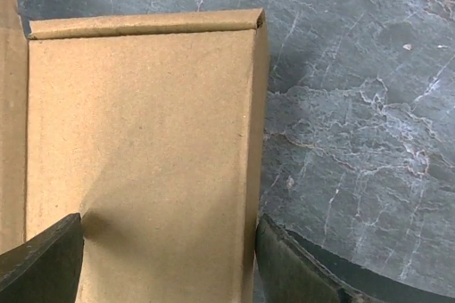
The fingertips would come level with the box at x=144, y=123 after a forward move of 0.9 in.
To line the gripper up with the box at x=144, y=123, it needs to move 0.3 in to the left.
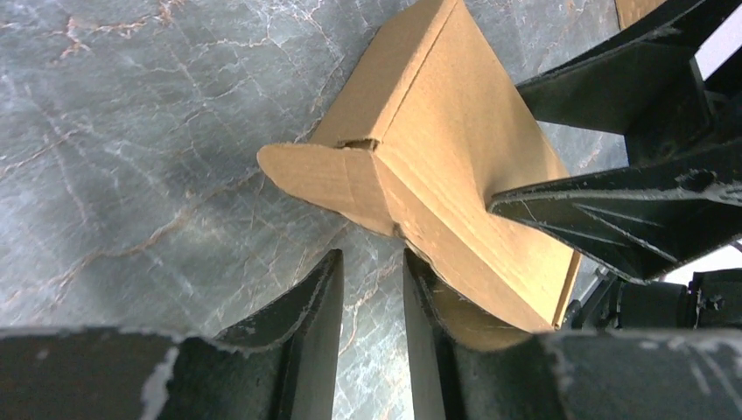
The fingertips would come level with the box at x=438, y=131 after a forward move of 1.7 in.
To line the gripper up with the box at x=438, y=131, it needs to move 1.1 in to the right.
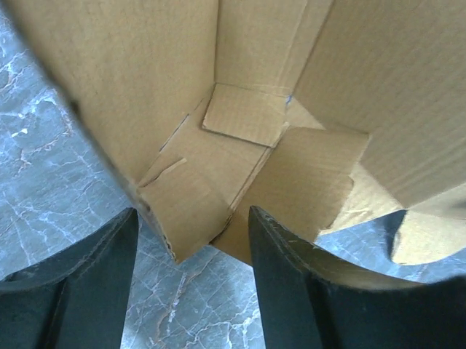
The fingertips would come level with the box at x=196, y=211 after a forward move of 0.3 in.
